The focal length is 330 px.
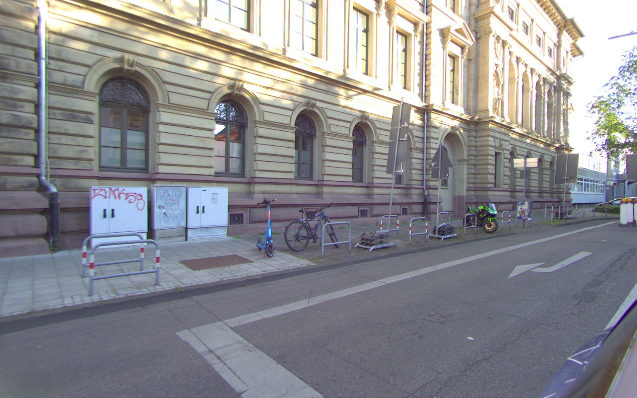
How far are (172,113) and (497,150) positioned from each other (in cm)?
1935

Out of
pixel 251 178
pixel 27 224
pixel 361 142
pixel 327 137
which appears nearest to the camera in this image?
pixel 27 224

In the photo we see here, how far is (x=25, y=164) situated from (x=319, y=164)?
8705 mm

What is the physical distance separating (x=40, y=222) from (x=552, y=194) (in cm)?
3351

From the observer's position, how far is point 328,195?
12.8 meters

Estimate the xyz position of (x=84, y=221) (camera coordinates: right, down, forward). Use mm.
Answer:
(-5342, 578, 7659)

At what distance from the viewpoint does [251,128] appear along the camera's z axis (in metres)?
11.0

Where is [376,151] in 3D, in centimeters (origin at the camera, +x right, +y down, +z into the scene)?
(276, -188, 1472)

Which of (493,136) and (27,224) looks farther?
(493,136)

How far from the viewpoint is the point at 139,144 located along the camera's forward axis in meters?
9.12

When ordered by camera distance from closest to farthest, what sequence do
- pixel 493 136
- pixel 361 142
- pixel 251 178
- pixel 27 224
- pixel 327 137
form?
pixel 27 224 < pixel 251 178 < pixel 327 137 < pixel 361 142 < pixel 493 136

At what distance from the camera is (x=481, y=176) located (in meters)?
19.7

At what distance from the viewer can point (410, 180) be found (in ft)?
54.8

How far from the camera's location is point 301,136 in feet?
49.4

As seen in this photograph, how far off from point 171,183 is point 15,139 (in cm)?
309

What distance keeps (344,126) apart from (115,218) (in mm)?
8746

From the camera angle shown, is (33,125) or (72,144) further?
(72,144)

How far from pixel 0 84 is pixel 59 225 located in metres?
2.93

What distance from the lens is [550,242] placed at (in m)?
10.6

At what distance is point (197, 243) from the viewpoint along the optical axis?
8.34 metres

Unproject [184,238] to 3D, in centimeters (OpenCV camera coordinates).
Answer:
(-343, 109, 869)

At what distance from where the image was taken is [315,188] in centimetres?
1278

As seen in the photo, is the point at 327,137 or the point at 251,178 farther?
the point at 327,137
